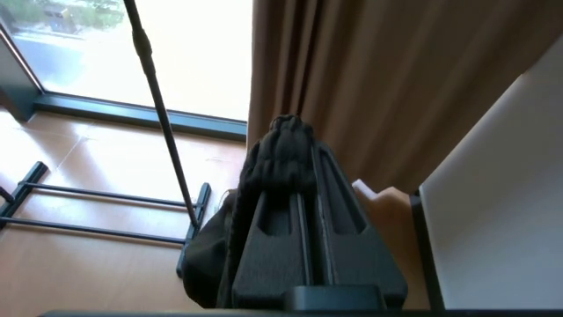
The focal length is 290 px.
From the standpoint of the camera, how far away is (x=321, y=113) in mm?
1015

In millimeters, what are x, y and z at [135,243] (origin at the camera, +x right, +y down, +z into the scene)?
(-569, 335, 1116)

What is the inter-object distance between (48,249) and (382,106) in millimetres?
1353

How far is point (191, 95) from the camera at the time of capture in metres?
1.414

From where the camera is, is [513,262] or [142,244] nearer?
[513,262]

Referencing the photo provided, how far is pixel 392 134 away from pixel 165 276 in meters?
1.016

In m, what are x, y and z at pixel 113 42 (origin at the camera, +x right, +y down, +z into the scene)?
(-0.742, -0.518, 1.251)

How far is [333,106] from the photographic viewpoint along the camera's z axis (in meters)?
0.977

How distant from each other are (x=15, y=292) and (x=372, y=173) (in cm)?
143.6

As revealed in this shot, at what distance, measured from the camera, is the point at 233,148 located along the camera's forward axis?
4.741ft

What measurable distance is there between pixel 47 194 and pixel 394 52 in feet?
4.826

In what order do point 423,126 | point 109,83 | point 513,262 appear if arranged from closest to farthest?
point 513,262
point 423,126
point 109,83

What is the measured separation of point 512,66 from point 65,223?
1.679 m

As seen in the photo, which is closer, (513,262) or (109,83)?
(513,262)

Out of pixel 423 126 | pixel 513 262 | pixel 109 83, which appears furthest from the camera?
pixel 109 83

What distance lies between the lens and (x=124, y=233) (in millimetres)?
1122

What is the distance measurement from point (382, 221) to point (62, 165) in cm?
150.5

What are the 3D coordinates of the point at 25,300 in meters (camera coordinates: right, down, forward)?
(-0.876, 0.489, 0.963)

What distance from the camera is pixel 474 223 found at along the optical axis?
95.0 cm

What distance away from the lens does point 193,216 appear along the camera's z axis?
1100 mm

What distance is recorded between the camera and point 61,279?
1.012m

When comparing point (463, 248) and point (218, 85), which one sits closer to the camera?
point (463, 248)

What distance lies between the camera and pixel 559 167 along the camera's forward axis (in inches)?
27.17
